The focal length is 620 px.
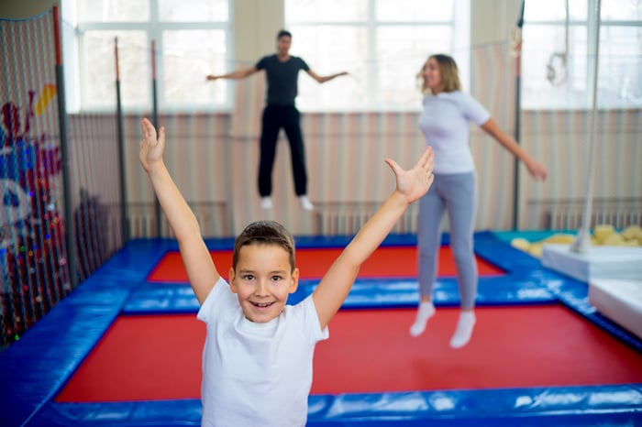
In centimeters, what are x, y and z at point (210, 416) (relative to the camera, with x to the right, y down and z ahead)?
(-19, 34, 105)

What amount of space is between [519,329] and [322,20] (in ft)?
11.4

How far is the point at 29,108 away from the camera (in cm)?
372

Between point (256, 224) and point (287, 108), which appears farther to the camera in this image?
point (287, 108)

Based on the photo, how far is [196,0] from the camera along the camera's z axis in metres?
5.35

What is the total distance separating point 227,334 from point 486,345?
6.15 ft

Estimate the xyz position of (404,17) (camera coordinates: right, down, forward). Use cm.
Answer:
(74, -173, 548)

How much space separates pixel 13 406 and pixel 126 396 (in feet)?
1.20

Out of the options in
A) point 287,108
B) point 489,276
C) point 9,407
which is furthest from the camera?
point 287,108

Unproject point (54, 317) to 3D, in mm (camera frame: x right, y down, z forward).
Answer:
(-1270, 496, 2963)

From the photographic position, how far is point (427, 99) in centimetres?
259

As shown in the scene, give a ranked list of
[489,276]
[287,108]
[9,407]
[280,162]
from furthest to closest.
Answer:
[280,162]
[287,108]
[489,276]
[9,407]

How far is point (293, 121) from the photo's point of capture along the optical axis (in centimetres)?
455

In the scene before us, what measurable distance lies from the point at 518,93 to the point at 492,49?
1.46 feet

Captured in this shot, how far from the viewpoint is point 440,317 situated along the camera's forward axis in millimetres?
3115

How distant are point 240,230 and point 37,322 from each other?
2584mm

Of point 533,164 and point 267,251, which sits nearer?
point 267,251

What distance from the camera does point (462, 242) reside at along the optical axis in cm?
255

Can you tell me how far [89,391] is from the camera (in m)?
2.21

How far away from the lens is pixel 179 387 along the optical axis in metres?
2.27

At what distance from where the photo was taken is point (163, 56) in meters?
5.16

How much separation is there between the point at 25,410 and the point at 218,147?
11.9 ft

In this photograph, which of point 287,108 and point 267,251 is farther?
point 287,108
